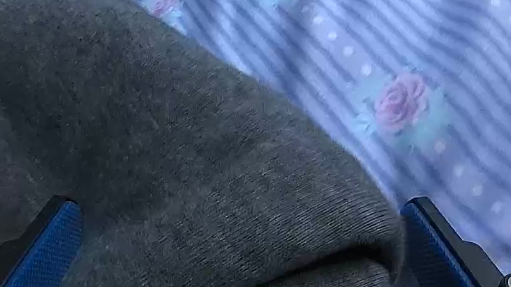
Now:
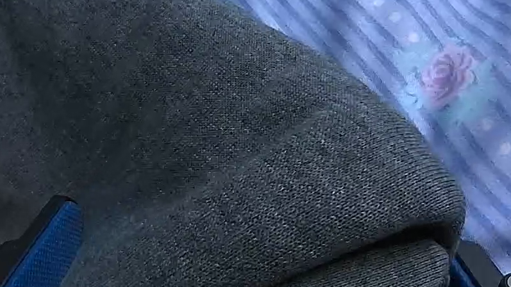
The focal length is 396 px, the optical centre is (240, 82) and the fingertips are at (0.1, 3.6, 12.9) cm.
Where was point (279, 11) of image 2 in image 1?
[239, 44]
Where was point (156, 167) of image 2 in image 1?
[120, 193]
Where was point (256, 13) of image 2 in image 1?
[217, 47]
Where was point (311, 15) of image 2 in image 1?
[269, 48]
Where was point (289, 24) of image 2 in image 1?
[249, 57]
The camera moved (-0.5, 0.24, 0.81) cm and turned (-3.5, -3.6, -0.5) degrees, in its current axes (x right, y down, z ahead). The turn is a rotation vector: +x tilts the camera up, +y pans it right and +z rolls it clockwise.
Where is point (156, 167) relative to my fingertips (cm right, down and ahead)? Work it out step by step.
In image 1: (120, 193)
Lens distortion: small
Corrected for the turn = (120, 193) rotated by (3.5, 3.6, 0.5) degrees = (147, 165)
Parallax in x = 147 − 156 = -9 px, too small to triangulate
Depth by eye ≈ 8.9 cm
Right of the camera = (x − centre x) × depth / focal length = (156 − 240) × 8.9 / 396 = -1.9 cm
Down from the camera = (y − centre y) × depth / focal length = (167 − 82) × 8.9 / 396 = 1.9 cm
From the fingertips = (right, down, depth) − fingertips = (-1.9, 1.9, 8.9) − (0.1, 3.6, 12.9) = (-2.0, -1.7, -4.0) cm
Between the fingers? no
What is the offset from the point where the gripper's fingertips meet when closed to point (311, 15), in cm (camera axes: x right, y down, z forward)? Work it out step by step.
In image 1: (269, 48)
Lens distortion: too large to triangulate
Depth by eye ≈ 14.6 cm
Right of the camera = (x − centre x) × depth / focal length = (311 − 240) × 14.6 / 396 = 2.6 cm
Down from the camera = (y − centre y) × depth / focal length = (15 − 82) × 14.6 / 396 = -2.5 cm
From the fingertips = (right, down, depth) − fingertips = (2.6, -2.5, 14.6) − (0.1, 3.6, 12.9) = (2.5, -6.1, 1.7) cm
Between the fingers? no
